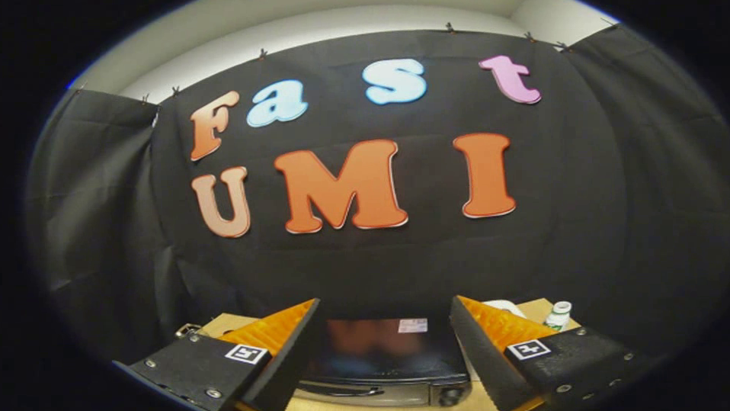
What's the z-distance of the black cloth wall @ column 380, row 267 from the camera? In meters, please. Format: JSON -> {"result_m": 0.846}
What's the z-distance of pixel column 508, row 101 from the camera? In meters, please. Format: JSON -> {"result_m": 0.726}
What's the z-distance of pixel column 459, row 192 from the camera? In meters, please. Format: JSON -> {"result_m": 0.784}
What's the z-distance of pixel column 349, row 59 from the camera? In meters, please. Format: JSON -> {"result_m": 0.801}
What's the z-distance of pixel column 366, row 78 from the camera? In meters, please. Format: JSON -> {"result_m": 0.804}
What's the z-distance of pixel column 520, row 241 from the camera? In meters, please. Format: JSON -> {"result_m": 0.759}
